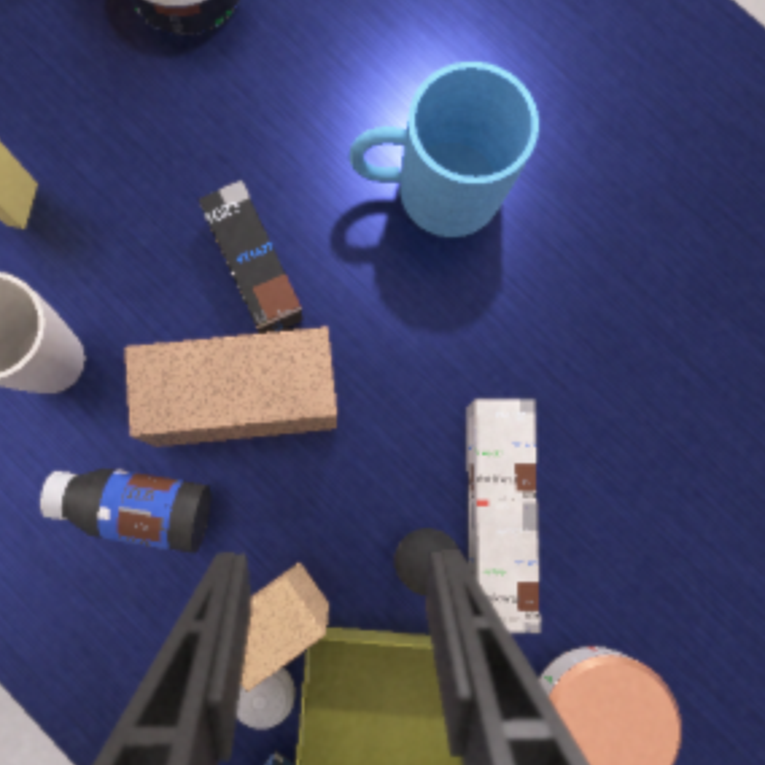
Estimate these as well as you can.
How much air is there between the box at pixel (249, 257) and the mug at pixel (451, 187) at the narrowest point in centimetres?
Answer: ~7.1 cm
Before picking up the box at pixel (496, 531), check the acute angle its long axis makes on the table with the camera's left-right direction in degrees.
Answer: ~90°
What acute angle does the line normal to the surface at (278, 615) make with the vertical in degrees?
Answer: ~0°
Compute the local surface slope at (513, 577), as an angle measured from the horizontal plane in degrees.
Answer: ~0°
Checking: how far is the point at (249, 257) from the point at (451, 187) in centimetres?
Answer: ~13.7 cm
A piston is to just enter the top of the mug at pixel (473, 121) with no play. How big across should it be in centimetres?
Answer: ~7.1 cm
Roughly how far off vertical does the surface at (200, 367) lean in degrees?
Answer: ~90°
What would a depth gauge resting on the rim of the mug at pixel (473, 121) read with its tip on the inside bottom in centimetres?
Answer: ~7.4 cm
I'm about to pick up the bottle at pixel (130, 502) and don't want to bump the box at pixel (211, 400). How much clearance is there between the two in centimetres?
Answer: ~2.0 cm
